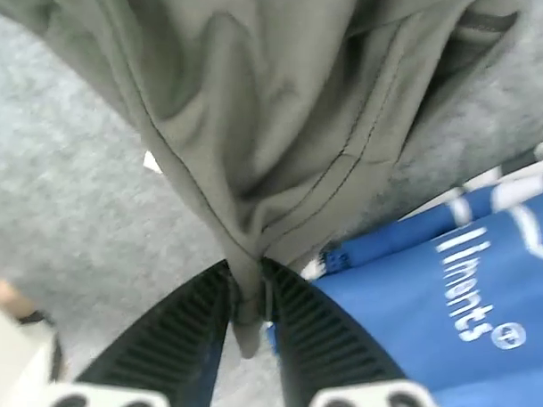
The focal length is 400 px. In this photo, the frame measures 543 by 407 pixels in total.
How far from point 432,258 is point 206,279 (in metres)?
0.101

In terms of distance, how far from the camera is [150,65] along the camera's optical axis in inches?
6.24

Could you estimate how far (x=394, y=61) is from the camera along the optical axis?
0.160 meters

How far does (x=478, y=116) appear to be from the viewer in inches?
7.25

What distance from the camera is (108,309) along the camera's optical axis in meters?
0.228

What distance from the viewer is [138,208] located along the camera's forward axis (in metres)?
0.203

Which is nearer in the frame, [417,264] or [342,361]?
[342,361]

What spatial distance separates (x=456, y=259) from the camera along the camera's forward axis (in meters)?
0.170

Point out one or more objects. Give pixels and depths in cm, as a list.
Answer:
- blue shirt [448,291]: 18.3 cm

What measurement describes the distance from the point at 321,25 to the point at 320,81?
0.020m

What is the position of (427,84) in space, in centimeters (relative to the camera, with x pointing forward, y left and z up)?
(16.2, -6.3, 4.8)

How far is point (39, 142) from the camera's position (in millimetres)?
189

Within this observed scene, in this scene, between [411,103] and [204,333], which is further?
[411,103]

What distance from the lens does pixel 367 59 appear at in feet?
0.539

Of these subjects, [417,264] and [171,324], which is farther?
[417,264]

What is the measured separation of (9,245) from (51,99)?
8.3 centimetres

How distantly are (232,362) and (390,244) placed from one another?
0.130m

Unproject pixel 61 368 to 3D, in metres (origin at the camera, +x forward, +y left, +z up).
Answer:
(0.247, 0.128, -0.100)
